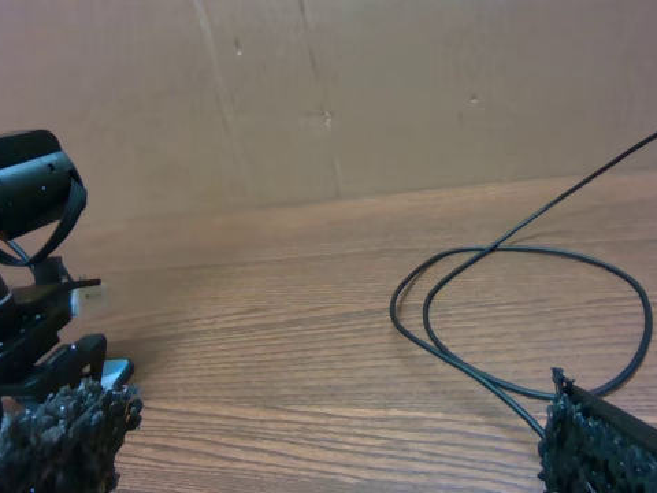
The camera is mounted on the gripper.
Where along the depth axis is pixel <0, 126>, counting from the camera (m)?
The distance from the camera to pixel <0, 126> is 0.726 m.
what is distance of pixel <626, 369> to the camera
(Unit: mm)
Pixel <626, 369> sits 288 mm from the camera.
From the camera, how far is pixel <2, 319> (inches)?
From the viewpoint of this photo, pixel <2, 319> is 11.9 in away.
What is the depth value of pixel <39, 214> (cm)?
The range from the camera to pixel <39, 214> is 31.2 cm.
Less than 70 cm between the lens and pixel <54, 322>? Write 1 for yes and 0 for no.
1
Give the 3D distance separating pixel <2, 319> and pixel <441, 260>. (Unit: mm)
The distance separating pixel <2, 319> and pixel <441, 260> is roughly 369 mm.
